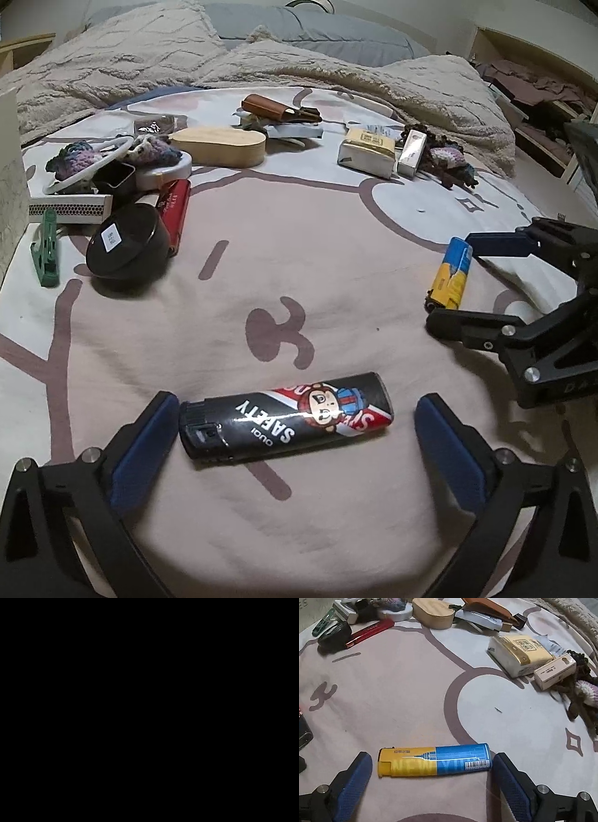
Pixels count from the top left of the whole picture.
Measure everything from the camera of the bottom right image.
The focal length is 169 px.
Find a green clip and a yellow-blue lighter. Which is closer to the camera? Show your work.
Green clip: at (324, 621), depth ≈ 19.6 cm
Yellow-blue lighter: at (435, 761), depth ≈ 10.7 cm
Depths: 10.7 < 19.6
Closer to the camera: yellow-blue lighter
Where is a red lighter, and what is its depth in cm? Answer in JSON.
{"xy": [370, 632], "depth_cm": 20.1}
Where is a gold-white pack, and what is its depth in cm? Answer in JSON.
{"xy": [522, 652], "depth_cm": 16.2}
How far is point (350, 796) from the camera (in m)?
0.074
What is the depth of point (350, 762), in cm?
10.7
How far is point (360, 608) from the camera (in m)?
0.205
